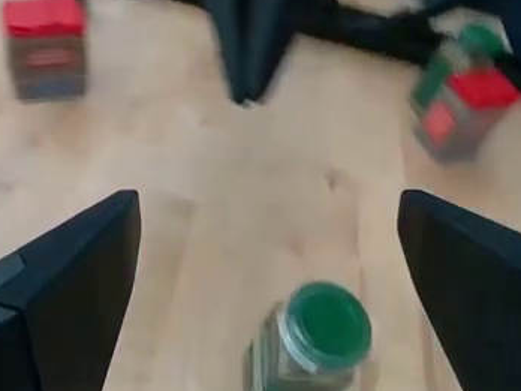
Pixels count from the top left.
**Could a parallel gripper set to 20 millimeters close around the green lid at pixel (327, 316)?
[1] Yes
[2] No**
[2]

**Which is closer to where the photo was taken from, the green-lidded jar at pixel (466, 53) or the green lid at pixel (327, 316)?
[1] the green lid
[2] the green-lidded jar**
[1]

